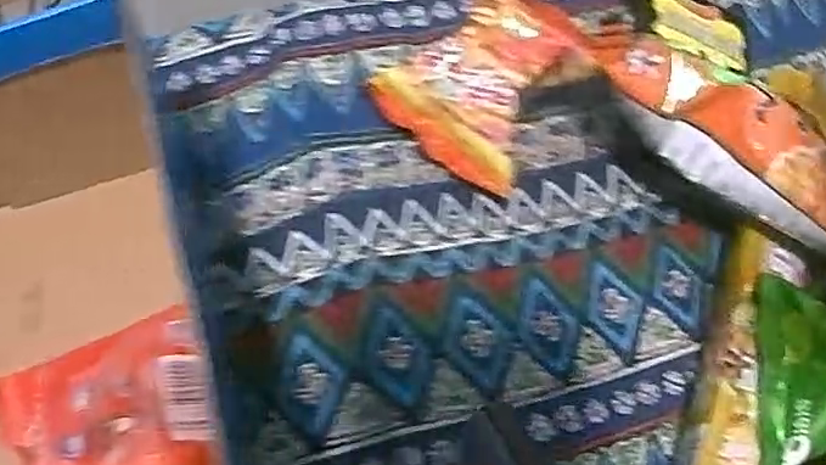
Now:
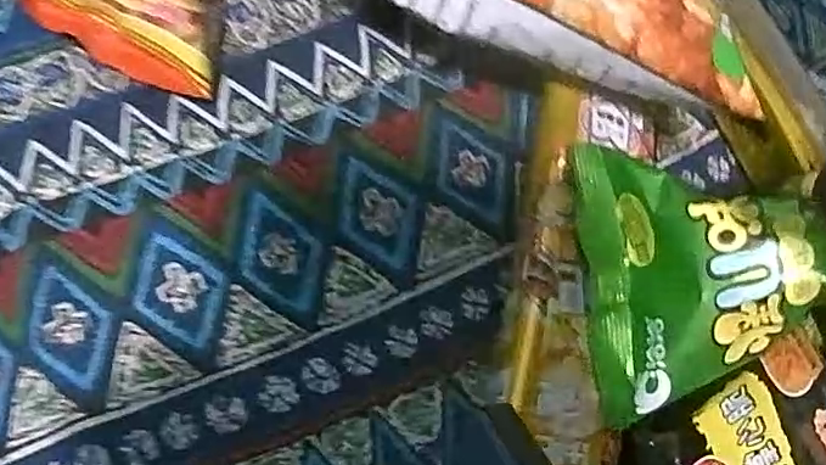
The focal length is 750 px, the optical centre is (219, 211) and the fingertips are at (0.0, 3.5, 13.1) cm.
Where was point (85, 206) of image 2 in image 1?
[413, 266]
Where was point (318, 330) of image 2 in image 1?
[570, 385]
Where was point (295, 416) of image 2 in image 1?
[552, 446]
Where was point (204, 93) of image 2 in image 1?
[505, 195]
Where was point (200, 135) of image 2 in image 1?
[495, 228]
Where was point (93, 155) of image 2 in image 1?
[419, 228]
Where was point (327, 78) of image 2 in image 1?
[585, 200]
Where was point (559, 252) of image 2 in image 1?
[744, 347]
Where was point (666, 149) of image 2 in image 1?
[818, 285]
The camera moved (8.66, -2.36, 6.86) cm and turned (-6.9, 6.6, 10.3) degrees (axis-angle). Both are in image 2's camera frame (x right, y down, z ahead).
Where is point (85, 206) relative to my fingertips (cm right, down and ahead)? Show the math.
Same point in image 1: (413, 266)
Lens distortion: small
Without the rotation = (413, 266) rotated by (6.9, -6.6, -10.3) degrees = (322, 149)
Disparity in x = 322 - 85 = 237 px
Pixels from centre = 322 - 219 = 103 px
Depth = (focal length · move right - pixels from centre · move ahead) / disparity = (750 · 8.66 - 103 · 6.86) / 237 = (6495 - 706.58) / 237 = 5788.42 / 237 = 24.4 cm
Right of the camera = (x - centre x) · depth / focal length = (85 - 219) · 24.4 / 750 = -4.4 cm
Down from the camera = (y - centre y) · depth / focal length = (206 - 211) · 24.4 / 750 = -0.2 cm
From the fingertips = (right, down, depth) - fingertips = (-4.4, -0.2, 24.4) - (0.0, 3.5, 13.1) = (-4.4, -3.7, 11.3) cm
Is that point where the fingertips would close? no
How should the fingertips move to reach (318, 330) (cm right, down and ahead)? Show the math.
Same point in image 1: (570, 385)
Lens distortion: too large to triangulate
Depth by eye ≈ 22.7 cm
Right of the camera = (x - centre x) · depth / focal length = (318 - 219) · 22.7 / 750 = 3.0 cm
Down from the camera = (y - centre y) · depth / focal length = (330 - 211) · 22.7 / 750 = 3.6 cm
From the fingertips = (right, down, depth) - fingertips = (3.0, 3.6, 22.7) - (0.0, 3.5, 13.1) = (3.0, 0.1, 9.6) cm
Is that point where the fingertips would close? no
